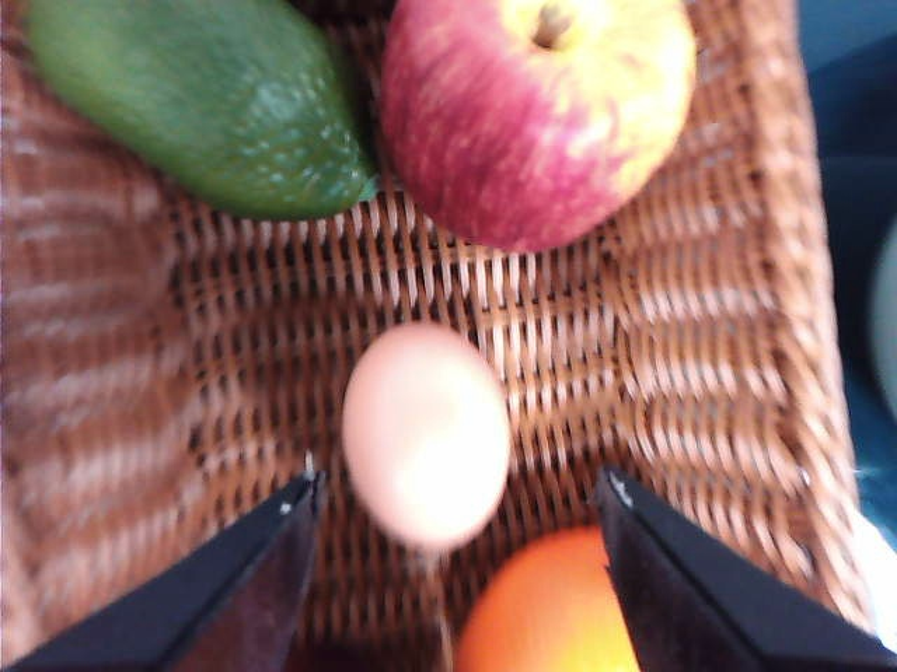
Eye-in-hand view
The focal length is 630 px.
Q1. Does nudging the apple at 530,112 toward the right edge of the picture mean closing in on the green fruit at 231,94 sideways?
A1. no

Q2. In top-left-origin pixel coordinates, is the y of the orange at 547,616 minus the y of the apple negative or positive?
A2. positive

Q3. If someone at the camera is told to take the leftmost of the two, which do they pick, the green fruit at 231,94 or the egg at 425,412?
A3. the green fruit

